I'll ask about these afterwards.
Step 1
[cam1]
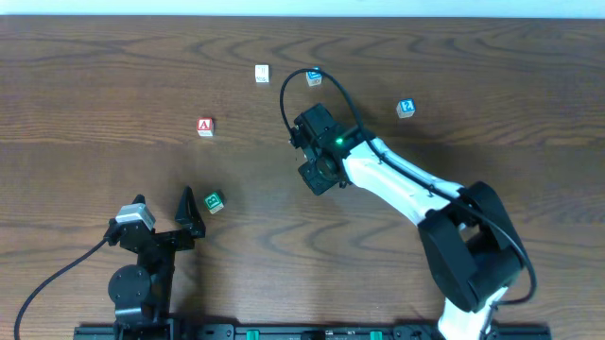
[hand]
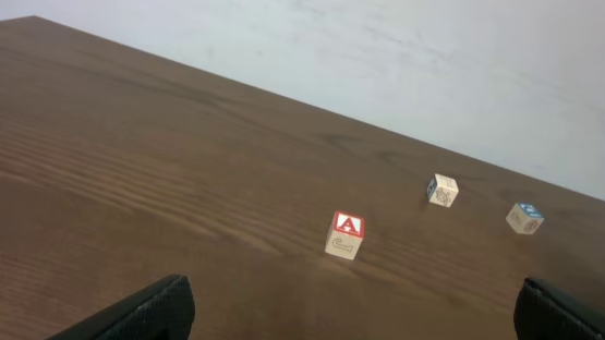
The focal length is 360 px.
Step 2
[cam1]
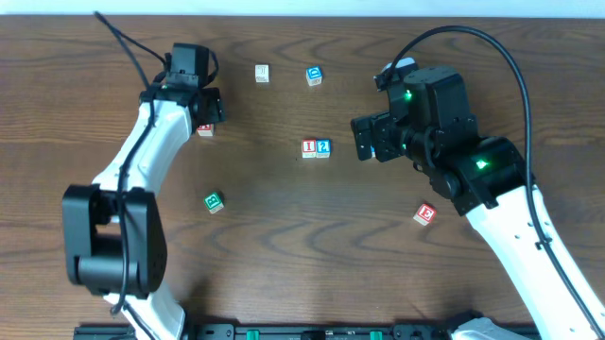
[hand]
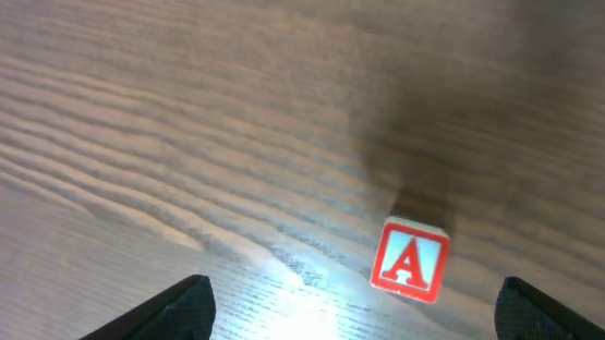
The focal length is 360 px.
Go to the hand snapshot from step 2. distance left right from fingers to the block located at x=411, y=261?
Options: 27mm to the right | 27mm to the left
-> 27mm to the right
